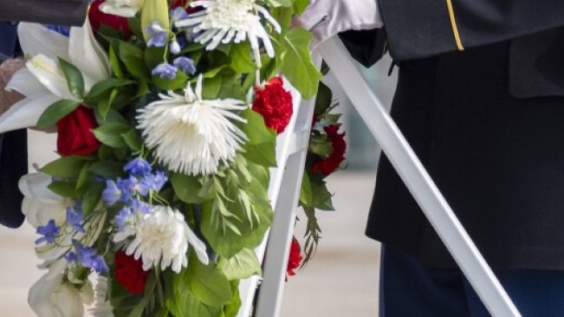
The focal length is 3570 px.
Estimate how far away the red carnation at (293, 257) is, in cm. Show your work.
Endpoints: (293, 236), (286, 279)
Real span ≈ 8.6 cm
Apparent span = √((293 − 286)² + (279 − 236)²) = 44 px
Distance = focal length × real span / apparent span = 3570 × 8.6 / 44 = 697.8 cm
